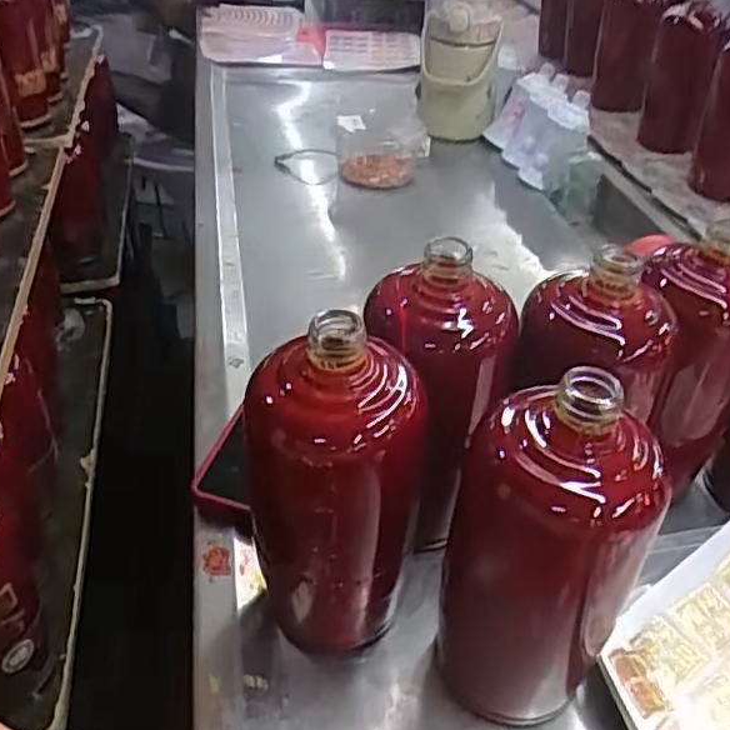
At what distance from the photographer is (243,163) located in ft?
3.56

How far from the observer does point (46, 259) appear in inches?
34.70

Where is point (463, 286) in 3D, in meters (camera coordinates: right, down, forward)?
(0.050, -0.040, 0.375)

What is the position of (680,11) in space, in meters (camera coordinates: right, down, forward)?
(0.390, -0.436, 0.898)

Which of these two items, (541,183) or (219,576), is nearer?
(219,576)

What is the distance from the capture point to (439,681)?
389mm

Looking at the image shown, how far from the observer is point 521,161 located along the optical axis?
973mm

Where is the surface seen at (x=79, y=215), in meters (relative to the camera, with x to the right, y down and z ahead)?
(-0.402, -0.210, 1.034)

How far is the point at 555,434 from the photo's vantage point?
30.2 centimetres

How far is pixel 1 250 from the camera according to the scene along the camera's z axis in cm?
66.6

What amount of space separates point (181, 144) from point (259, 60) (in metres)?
0.37

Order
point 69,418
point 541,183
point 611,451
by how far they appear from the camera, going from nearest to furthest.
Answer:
point 611,451 → point 69,418 → point 541,183

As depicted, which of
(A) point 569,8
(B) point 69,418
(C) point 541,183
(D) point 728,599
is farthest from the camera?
(A) point 569,8

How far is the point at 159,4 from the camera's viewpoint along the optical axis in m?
1.49

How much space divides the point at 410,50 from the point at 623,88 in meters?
0.49

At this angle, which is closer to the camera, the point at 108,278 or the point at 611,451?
the point at 611,451

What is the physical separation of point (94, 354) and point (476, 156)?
57.2 centimetres

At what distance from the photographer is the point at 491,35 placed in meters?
1.00

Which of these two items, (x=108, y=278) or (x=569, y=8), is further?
(x=569, y=8)

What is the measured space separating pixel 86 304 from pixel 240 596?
632 mm

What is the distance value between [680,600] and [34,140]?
2.679 feet

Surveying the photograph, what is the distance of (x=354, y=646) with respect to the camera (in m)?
0.41

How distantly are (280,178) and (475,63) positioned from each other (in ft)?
1.04
